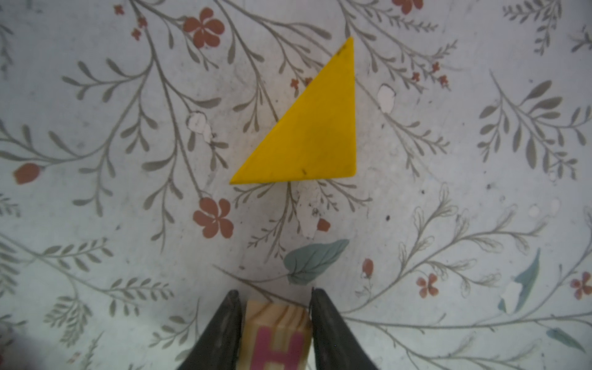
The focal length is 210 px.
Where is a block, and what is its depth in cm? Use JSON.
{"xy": [276, 337], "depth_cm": 8.0}
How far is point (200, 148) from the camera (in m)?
0.092
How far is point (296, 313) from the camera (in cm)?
8.8
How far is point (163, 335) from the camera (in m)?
0.097
